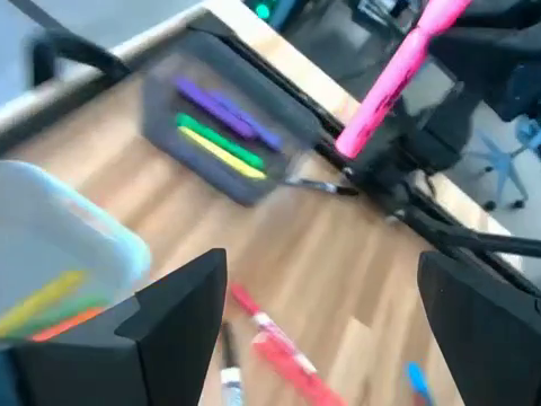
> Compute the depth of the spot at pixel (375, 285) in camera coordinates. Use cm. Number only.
50.6
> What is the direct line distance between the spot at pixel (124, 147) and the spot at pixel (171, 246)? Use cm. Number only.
13.2
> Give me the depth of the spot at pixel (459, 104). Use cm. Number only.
46.4
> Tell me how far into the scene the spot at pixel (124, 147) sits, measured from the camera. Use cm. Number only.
43.7
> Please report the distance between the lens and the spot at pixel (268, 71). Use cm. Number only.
58.7
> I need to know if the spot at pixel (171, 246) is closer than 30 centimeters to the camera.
Nope
